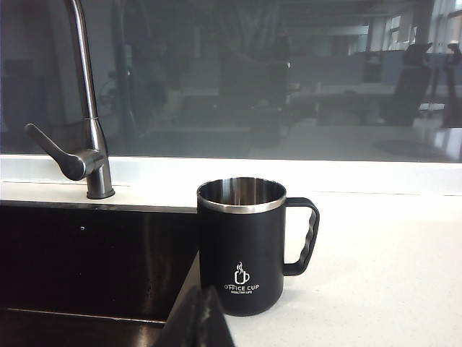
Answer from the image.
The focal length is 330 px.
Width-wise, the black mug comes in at 11.0 cm.
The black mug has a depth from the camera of 26.7 cm.
